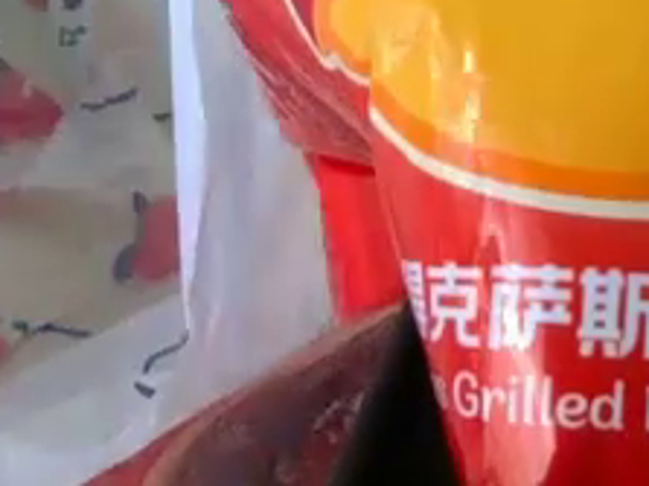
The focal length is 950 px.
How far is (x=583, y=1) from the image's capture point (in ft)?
0.219

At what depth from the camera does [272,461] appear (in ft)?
0.409

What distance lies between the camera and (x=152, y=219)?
0.322 m

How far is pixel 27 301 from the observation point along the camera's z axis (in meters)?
0.291

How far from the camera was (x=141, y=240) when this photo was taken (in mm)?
316
